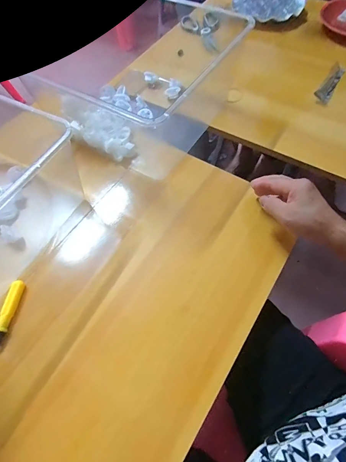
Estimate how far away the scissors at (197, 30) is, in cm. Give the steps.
Edges: (180, 24), (219, 24)
True size across the view ≈ 9.8 cm
Size in the image = 219 − 180 = 39 px
Focal length ≈ 280 px
Depth = focal length × true size / size in the image = 280 × 9.8 / 39 = 70.4 cm
